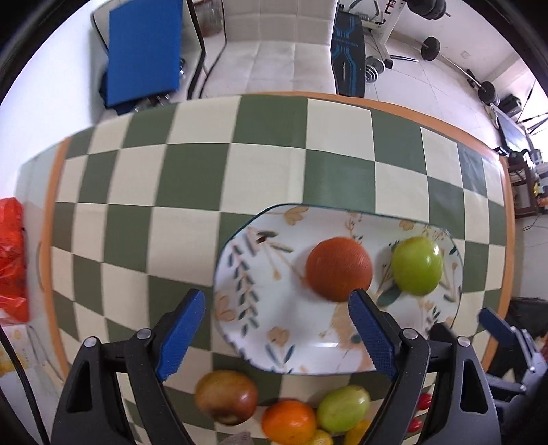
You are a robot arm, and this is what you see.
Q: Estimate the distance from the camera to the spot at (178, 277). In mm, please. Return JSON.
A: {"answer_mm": 201}
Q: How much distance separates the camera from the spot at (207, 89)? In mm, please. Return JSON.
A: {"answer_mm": 528}
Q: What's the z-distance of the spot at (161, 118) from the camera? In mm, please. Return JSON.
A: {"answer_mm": 211}
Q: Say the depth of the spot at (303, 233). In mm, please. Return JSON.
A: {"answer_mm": 191}
